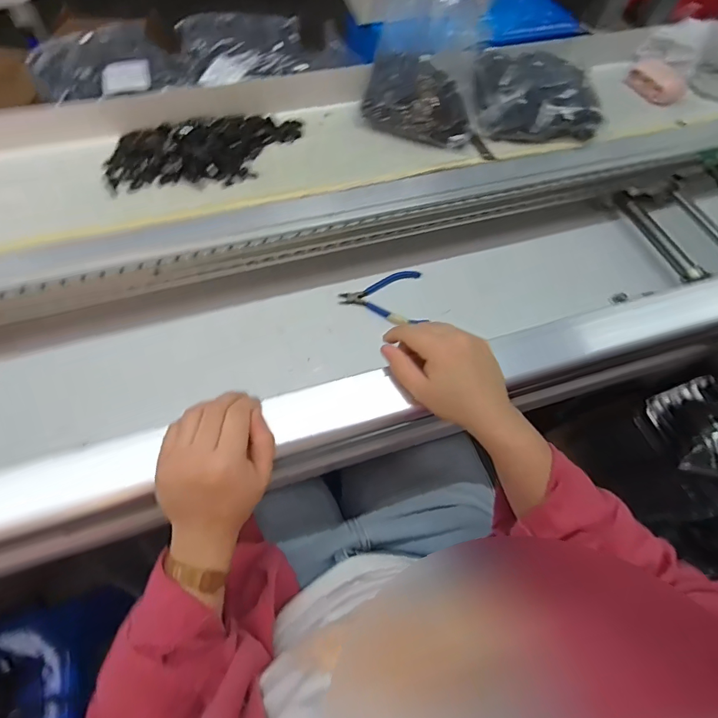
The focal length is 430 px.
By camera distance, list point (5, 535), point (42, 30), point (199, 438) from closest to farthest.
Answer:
point (199, 438), point (5, 535), point (42, 30)

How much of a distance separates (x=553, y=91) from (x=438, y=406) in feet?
1.468

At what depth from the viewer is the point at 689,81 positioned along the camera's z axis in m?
0.616

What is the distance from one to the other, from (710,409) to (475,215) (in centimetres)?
54.7

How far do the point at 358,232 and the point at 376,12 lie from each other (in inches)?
12.15

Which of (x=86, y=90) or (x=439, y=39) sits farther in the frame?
(x=439, y=39)

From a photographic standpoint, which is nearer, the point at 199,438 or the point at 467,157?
the point at 199,438

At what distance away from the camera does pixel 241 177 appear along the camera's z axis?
0.475 metres

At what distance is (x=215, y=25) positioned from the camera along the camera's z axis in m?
0.538

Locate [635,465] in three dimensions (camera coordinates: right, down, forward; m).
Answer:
(0.472, 0.176, 0.809)

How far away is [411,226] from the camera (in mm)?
521

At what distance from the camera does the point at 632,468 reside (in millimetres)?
815

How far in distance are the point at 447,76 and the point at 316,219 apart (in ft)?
0.911

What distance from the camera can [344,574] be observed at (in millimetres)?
415

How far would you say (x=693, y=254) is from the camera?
0.654 m

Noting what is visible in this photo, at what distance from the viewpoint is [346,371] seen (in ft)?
1.685

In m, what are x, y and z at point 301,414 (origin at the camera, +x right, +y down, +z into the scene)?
(-0.061, 0.052, 0.436)

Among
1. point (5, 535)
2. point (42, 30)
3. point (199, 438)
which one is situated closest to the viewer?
point (199, 438)

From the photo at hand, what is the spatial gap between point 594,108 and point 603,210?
188 mm

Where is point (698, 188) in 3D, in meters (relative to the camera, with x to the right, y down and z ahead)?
(0.490, -0.253, 0.641)

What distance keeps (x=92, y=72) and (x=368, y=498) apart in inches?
24.39

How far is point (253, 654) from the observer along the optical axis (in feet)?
1.110
